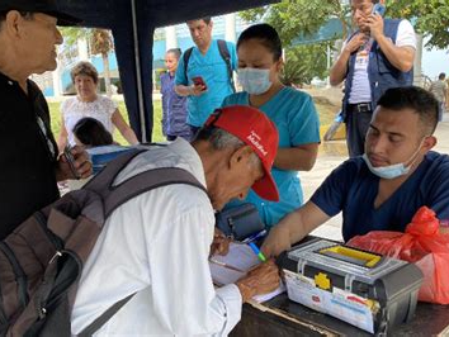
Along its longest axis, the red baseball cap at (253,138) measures 0.8 ft.
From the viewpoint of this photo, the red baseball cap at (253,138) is 4.8 ft away.
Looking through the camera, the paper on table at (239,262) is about 5.6 ft away.
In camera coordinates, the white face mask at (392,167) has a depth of 5.8 ft.
